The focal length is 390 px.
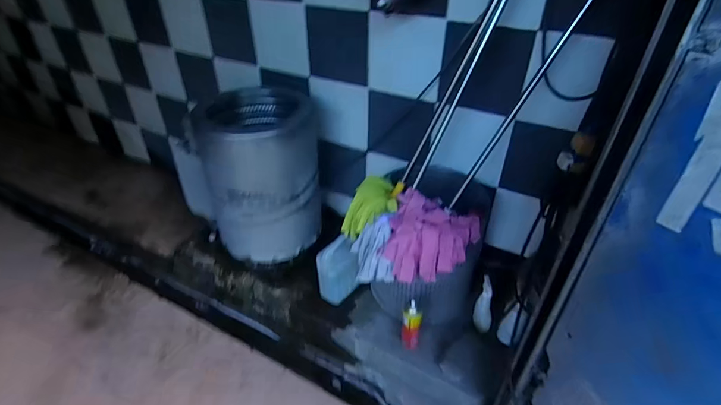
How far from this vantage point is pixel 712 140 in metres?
0.564

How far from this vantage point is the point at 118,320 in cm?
183.2

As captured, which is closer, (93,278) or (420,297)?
(420,297)

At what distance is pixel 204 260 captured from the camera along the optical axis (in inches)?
77.76

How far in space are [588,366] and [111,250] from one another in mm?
2412

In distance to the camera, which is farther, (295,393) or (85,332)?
(85,332)

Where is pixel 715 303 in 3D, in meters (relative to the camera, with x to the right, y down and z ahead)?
(0.599, 0.171, 0.662)

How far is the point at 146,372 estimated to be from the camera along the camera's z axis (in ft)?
5.360

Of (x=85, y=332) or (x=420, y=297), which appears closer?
(x=420, y=297)

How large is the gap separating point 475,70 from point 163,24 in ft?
6.025

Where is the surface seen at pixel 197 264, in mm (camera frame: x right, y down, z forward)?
(-822, 313, 1977)

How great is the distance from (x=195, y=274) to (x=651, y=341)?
1.849 meters

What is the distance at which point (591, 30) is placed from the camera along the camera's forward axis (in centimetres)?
105.1

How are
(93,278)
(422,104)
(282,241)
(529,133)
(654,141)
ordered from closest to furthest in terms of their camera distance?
(654,141) → (529,133) → (422,104) → (282,241) → (93,278)

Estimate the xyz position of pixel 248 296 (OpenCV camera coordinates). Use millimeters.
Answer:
(-531, 446, 1859)

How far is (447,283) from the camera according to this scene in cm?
150.0

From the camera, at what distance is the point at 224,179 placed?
5.233 feet

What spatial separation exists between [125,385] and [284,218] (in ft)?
3.026

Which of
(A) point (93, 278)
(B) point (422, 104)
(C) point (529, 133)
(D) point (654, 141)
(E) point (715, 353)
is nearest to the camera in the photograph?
(D) point (654, 141)

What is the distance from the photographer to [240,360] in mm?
1686

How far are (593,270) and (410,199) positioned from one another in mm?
626

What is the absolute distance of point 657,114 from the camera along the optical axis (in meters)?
0.612

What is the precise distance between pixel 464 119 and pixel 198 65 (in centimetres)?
157.0
